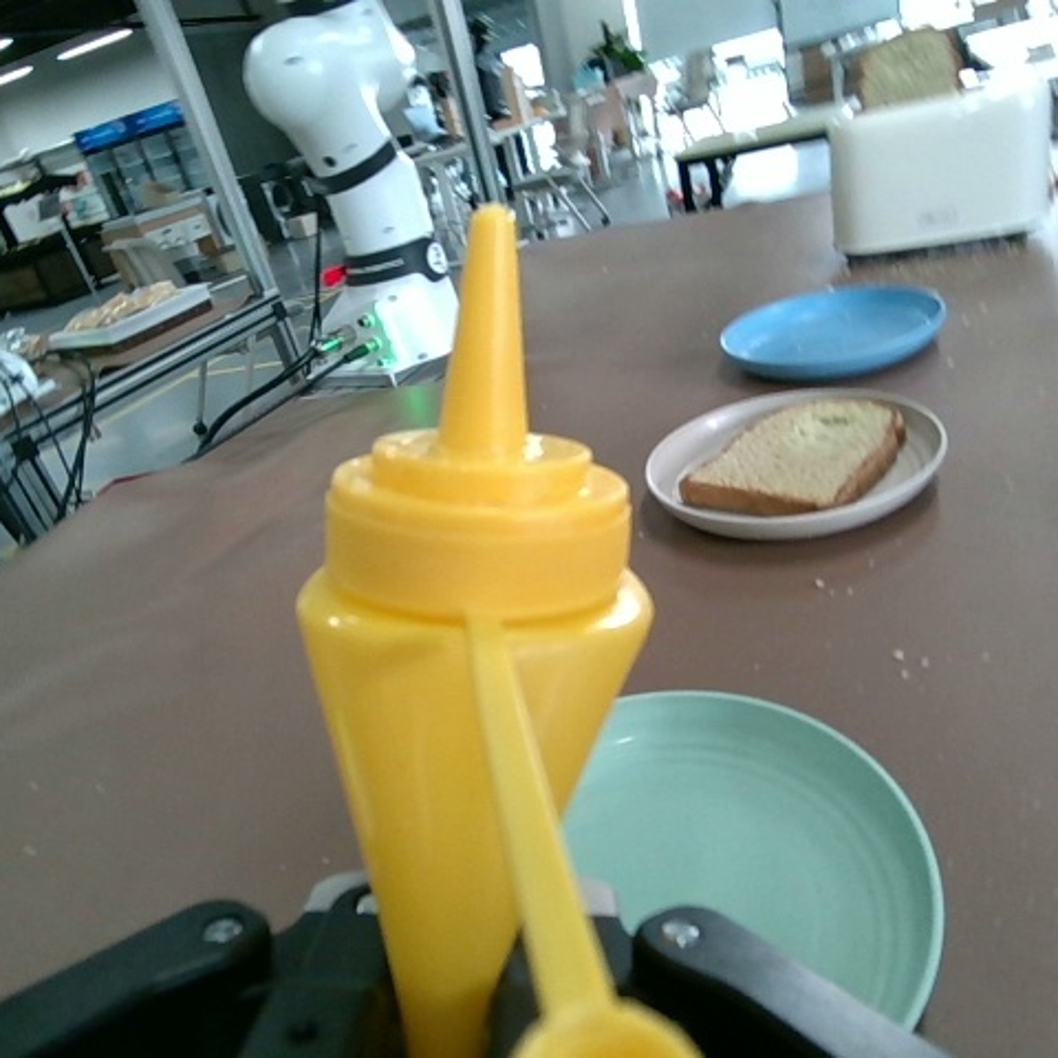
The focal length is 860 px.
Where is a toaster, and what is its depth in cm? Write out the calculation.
Pixel: (942, 170)
Edge pixels: (932, 97), (953, 243)
Span in the image = √((953 − 932)² + (243 − 97)²) = 148 px
True span ≈ 15.8 cm
Distance = focal length × true span ÷ span in the image = 860 × 15.8 ÷ 148 = 91.8 cm
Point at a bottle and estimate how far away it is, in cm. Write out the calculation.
Pixel: (481, 516)
Edge pixels: (313, 576), (615, 693)
Span in the image = √((615 − 313)² + (693 − 576)²) = 324 px
True span ≈ 3.6 cm
Distance = focal length × true span ÷ span in the image = 860 × 3.6 ÷ 324 = 9.6 cm
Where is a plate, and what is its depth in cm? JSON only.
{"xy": [702, 439], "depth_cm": 64.6}
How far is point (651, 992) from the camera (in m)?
0.11
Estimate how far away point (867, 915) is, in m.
0.29
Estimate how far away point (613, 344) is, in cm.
97.2
